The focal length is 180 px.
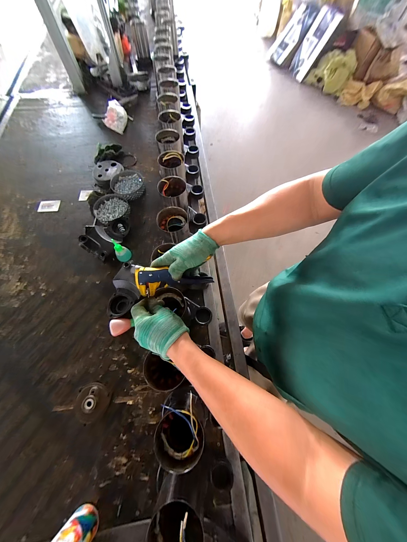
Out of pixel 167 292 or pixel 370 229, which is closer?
pixel 370 229

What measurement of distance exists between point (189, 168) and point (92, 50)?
0.49 meters

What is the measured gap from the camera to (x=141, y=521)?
1.373 ft

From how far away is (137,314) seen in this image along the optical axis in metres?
0.36

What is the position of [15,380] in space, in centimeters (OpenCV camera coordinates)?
(-53.3, 31.2, 52.4)

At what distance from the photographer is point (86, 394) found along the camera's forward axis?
0.50m

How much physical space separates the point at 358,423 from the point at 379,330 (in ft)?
0.32

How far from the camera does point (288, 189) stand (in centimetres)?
34.6

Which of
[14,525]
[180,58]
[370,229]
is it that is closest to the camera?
[370,229]

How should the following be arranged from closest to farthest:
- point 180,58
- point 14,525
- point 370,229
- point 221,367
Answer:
point 370,229 → point 221,367 → point 14,525 → point 180,58

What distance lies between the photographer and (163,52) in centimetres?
91.8

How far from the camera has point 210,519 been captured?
40.1cm

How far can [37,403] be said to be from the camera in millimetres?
506

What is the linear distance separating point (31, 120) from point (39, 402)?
1.32m

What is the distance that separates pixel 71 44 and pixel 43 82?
0.945 ft

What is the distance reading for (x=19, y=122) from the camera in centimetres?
94.5

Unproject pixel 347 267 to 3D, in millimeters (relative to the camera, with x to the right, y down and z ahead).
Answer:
(180, -4, 231)

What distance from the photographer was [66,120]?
961 mm

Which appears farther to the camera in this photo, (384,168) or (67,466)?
(67,466)

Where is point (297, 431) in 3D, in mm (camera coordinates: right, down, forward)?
(125, 214, 245)

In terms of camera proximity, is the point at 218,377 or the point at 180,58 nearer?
the point at 218,377

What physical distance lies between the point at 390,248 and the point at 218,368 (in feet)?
0.91

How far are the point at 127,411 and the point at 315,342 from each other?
0.51 m
